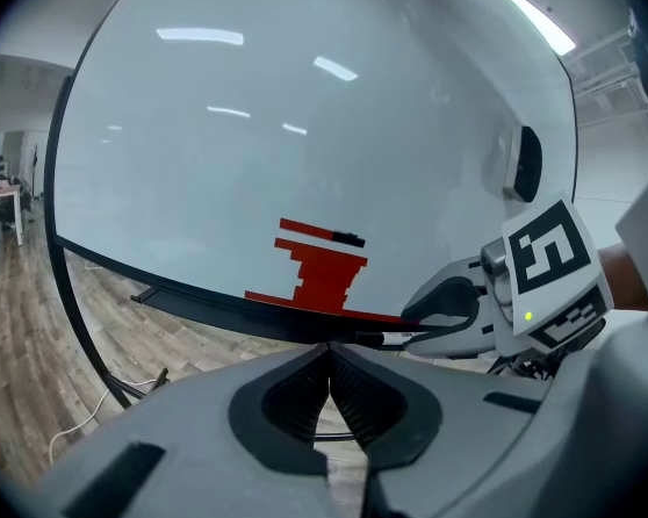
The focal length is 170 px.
**Can you measure point column 243, row 325 to the marker near column 397, row 337? I need it in cm. Write numbers in words. (Use "N/A" if it's out of view.)**
nineteen centimetres

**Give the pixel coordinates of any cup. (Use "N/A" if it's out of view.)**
N/A

**Estimate how far from the lens point column 415, row 287 is. I need it in cm. Write numbers in words.**
twenty-two centimetres

